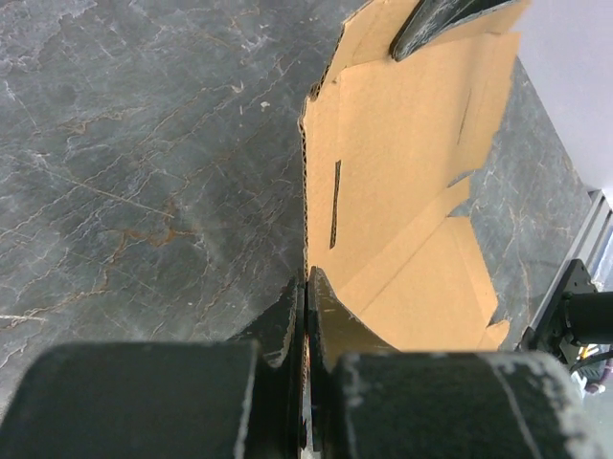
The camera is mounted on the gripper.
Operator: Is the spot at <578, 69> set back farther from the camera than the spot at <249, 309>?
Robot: yes
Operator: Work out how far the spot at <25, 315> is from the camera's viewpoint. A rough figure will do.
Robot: 19 cm
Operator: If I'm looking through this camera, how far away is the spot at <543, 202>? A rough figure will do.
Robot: 53 cm
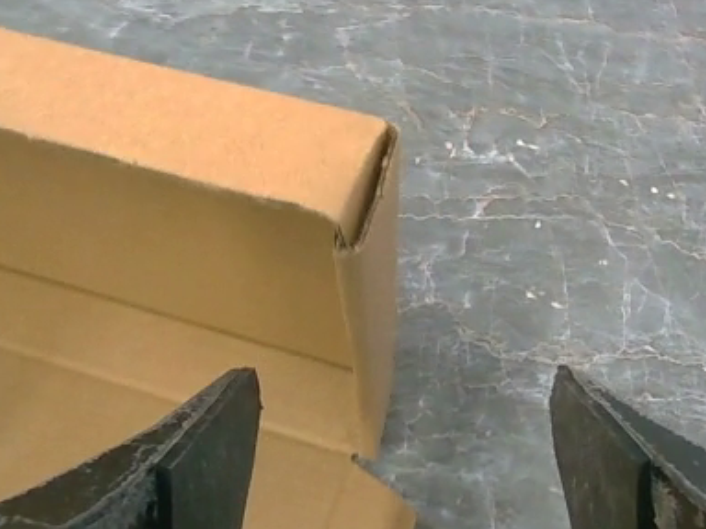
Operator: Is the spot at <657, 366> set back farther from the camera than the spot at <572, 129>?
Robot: no
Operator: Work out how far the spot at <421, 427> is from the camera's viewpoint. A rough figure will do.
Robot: 25 cm
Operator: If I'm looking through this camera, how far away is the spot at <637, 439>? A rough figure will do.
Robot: 10 cm
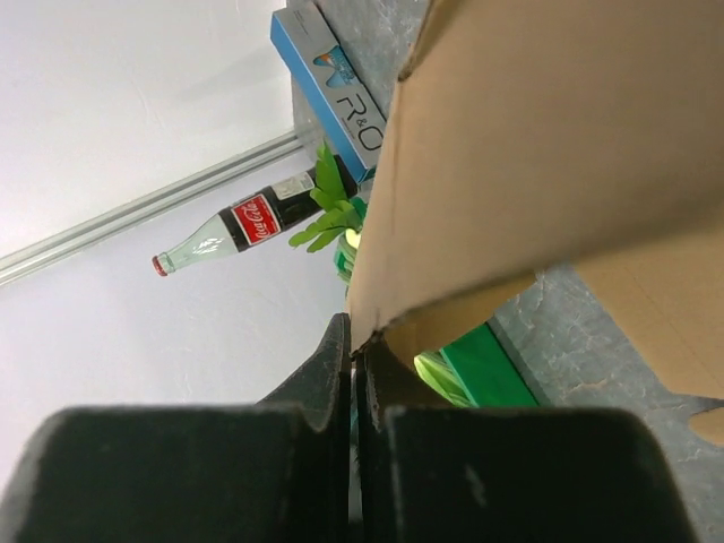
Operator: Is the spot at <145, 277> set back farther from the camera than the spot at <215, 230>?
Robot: yes
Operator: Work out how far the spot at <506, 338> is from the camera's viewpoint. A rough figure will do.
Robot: 44 cm
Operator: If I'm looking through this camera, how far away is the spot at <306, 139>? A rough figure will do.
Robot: 74 cm
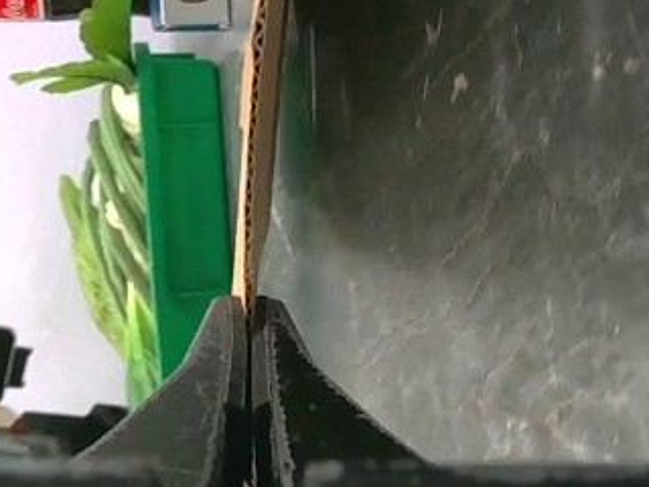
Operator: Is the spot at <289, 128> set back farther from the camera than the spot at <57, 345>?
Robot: no
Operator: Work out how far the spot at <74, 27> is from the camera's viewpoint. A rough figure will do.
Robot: 84 cm
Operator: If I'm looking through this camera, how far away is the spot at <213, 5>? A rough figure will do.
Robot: 52 cm
